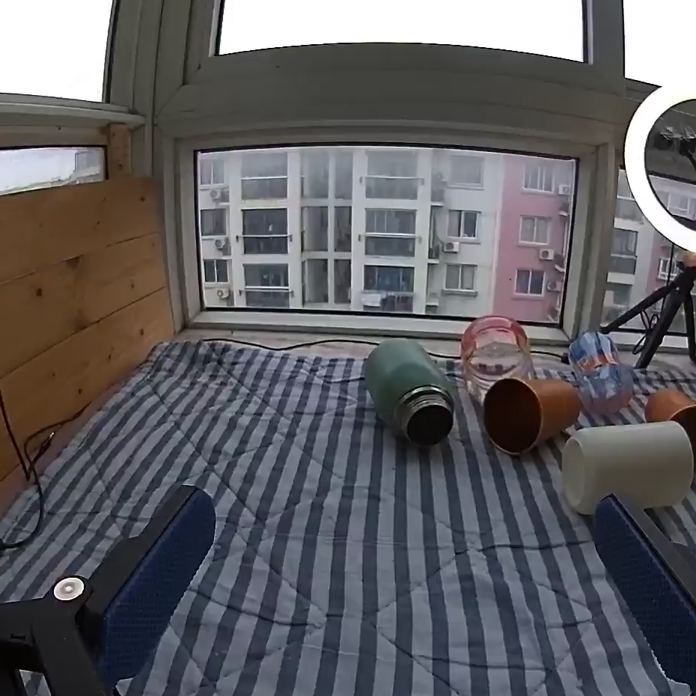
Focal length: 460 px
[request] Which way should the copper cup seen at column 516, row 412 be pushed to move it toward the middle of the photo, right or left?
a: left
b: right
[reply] a
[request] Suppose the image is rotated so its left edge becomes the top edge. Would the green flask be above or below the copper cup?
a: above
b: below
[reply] a
